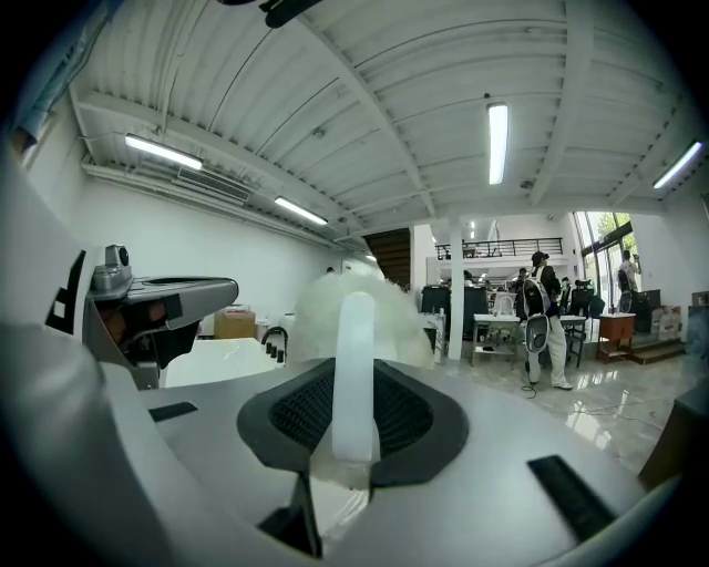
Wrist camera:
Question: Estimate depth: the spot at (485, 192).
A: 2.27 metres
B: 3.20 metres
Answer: A: 2.27 metres

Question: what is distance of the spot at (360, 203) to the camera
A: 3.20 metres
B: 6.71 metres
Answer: A: 3.20 metres

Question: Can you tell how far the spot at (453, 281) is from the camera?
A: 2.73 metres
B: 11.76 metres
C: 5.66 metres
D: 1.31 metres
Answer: A: 2.73 metres

